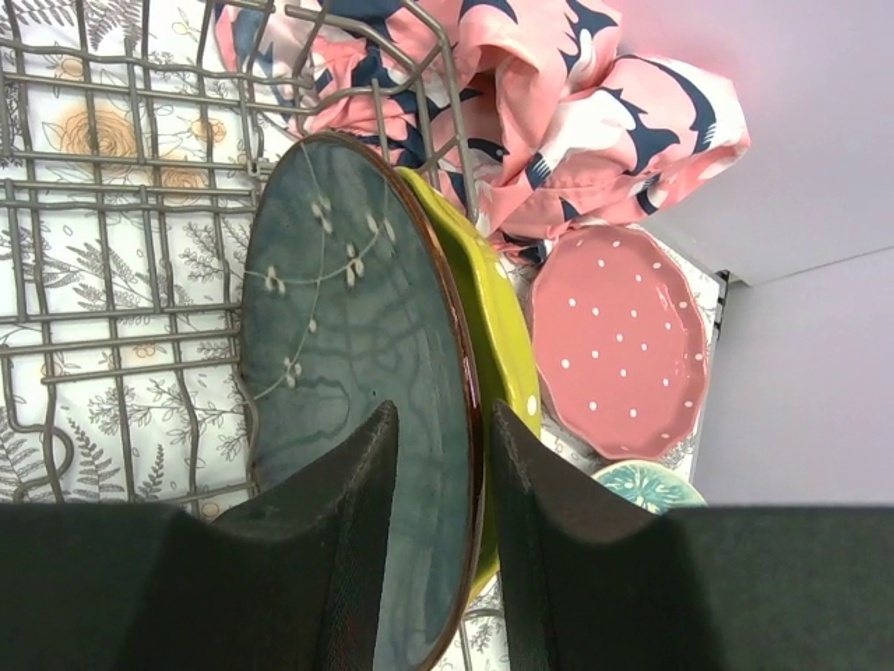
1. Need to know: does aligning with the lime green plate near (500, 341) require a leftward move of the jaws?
No.
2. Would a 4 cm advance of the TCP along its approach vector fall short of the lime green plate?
No.
